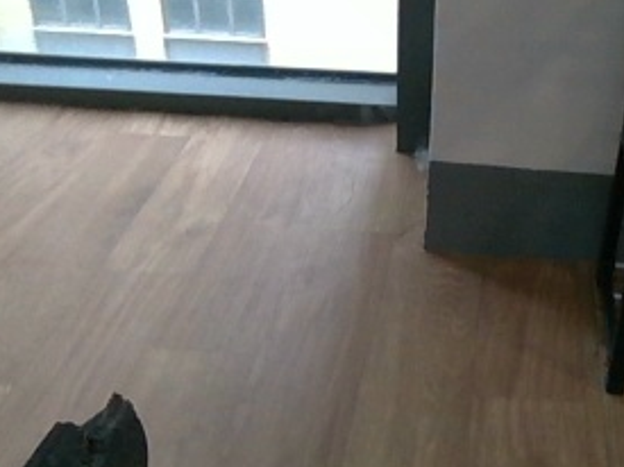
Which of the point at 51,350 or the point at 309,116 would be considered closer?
the point at 51,350

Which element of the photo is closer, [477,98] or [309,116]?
[477,98]

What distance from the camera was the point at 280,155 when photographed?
4.199 ft

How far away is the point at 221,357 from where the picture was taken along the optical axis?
0.900m

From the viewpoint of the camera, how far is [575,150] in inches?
39.23

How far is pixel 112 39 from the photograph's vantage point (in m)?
1.704

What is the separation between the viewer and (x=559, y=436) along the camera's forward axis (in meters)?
0.774

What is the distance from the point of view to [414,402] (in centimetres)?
82.1

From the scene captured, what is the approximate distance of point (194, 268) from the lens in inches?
41.15

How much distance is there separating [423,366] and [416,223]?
0.902 feet

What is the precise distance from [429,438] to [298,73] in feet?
2.955

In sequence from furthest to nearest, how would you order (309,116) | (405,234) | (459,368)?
(309,116) > (405,234) > (459,368)

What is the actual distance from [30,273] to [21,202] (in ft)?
0.586

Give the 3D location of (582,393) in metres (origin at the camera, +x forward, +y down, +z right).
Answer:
(0.814, 0.148, 0.250)

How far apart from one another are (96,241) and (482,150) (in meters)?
0.468

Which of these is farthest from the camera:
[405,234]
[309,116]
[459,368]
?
[309,116]

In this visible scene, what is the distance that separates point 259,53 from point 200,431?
3.264 ft

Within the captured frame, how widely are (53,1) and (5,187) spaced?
57.0 cm

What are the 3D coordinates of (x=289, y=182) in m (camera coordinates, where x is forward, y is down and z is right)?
(1.212, -0.067, -0.027)

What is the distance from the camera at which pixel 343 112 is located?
141.0 cm

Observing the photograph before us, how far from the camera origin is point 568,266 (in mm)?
992

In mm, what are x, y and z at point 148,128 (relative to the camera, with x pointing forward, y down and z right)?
(1390, -157, -239)
